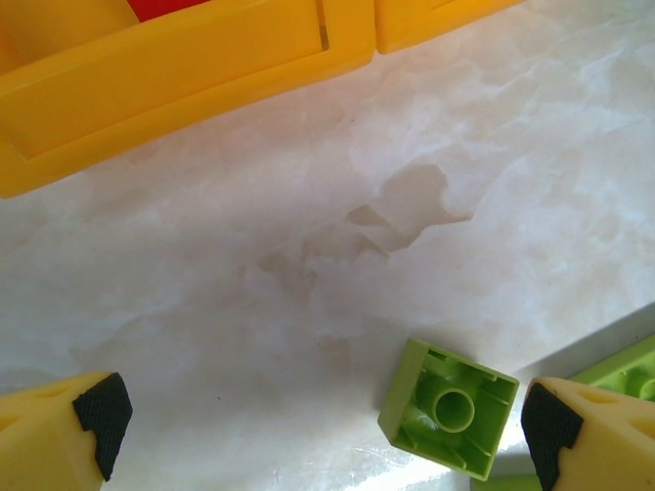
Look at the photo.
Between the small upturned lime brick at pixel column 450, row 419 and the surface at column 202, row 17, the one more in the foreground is the surface at column 202, row 17.
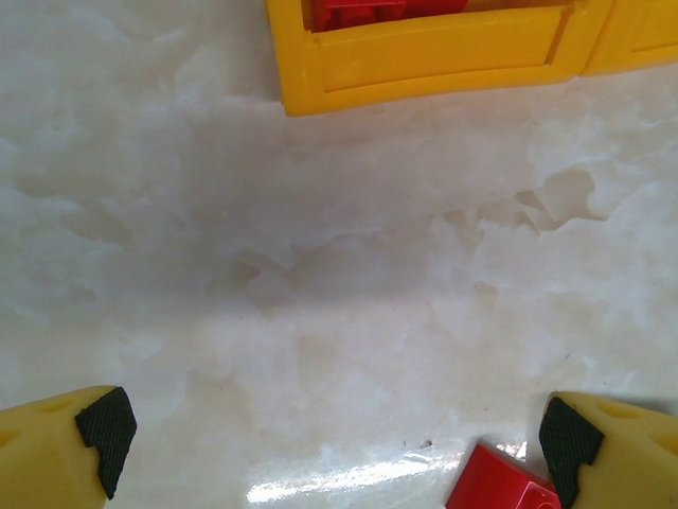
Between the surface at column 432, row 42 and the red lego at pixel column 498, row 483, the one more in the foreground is the surface at column 432, row 42.
